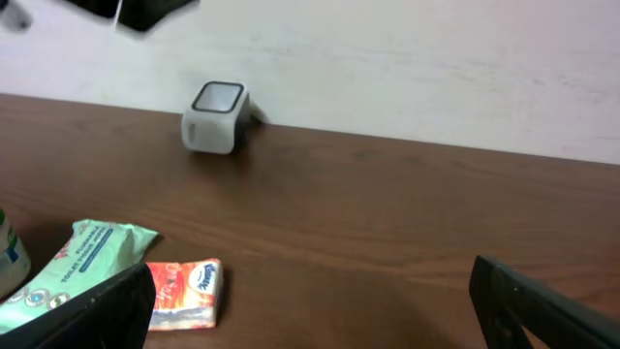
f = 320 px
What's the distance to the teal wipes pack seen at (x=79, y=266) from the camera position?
26.5 cm
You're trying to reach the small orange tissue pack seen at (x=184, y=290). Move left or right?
left
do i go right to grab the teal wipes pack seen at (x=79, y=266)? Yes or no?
no
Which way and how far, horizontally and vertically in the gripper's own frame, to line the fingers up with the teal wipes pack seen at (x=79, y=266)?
left: 19.4 cm / down: 11.1 cm
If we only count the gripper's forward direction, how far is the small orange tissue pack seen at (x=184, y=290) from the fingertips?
11.3 cm
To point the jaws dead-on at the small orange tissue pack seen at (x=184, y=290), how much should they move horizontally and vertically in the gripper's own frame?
left: 9.7 cm / down: 11.5 cm
